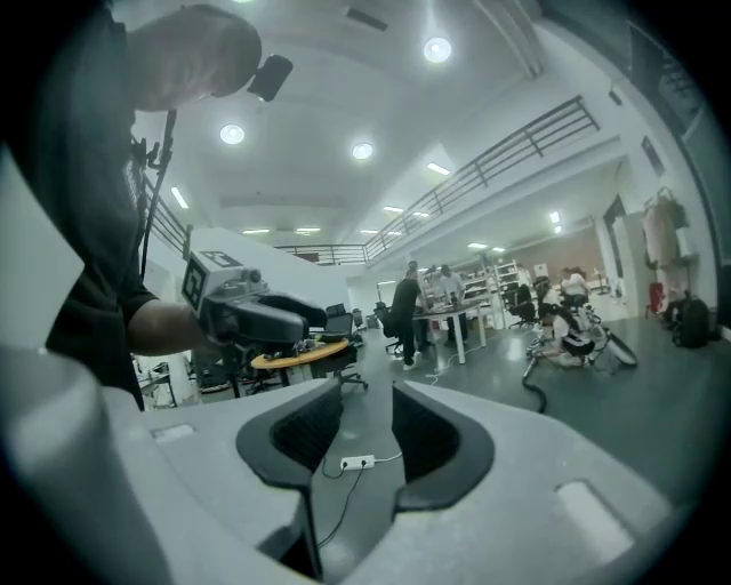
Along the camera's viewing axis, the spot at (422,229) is 4.17 m out.
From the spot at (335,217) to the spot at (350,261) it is 2.46 m.
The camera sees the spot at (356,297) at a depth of 7.27 m.
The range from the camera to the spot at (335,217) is 7.44 m.
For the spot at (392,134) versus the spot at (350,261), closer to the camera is the spot at (392,134).
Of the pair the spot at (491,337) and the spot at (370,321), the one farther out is the spot at (370,321).
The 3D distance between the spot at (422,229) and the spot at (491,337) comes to 2.99 m.
